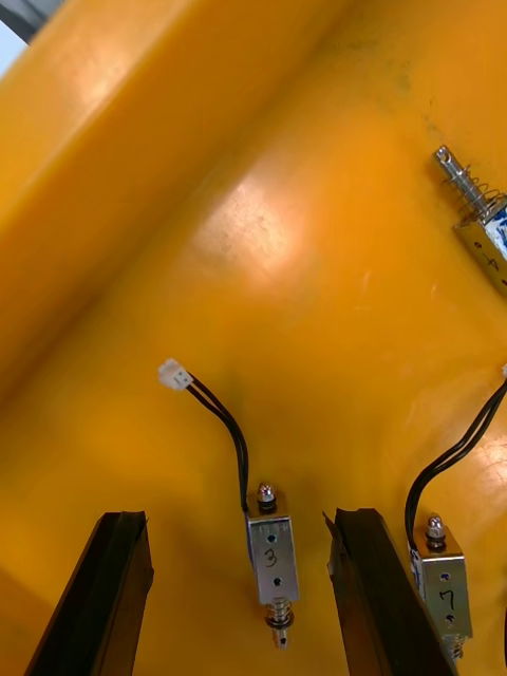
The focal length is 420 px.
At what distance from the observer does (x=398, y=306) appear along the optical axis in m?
0.135

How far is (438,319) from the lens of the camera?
0.136m

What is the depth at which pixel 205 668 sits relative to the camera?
0.481 feet

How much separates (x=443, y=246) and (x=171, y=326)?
91 millimetres

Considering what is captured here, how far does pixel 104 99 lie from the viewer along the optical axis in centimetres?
6.5

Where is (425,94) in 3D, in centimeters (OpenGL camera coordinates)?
(5.7, 7.3, -12.9)

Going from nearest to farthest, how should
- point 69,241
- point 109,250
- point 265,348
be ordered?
point 69,241 < point 109,250 < point 265,348

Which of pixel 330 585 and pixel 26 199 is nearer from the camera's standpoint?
pixel 26 199

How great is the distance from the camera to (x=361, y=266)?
5.26 inches

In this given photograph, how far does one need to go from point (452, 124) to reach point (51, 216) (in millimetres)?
123

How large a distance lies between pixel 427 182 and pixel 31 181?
116 mm

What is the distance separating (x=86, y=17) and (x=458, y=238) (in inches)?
4.67

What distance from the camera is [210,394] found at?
0.136 m

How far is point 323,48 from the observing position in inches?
4.97

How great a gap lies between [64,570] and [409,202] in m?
0.169

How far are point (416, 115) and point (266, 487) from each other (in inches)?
5.05

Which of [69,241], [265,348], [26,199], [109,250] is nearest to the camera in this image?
[26,199]

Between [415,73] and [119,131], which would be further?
[415,73]

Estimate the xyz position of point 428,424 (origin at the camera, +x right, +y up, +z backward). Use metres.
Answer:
(0.062, -0.033, -0.140)

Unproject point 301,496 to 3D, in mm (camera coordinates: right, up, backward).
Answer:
(20, -58, -141)

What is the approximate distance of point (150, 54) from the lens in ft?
0.213

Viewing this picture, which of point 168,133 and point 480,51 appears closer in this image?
point 168,133

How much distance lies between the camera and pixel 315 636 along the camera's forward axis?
147 millimetres
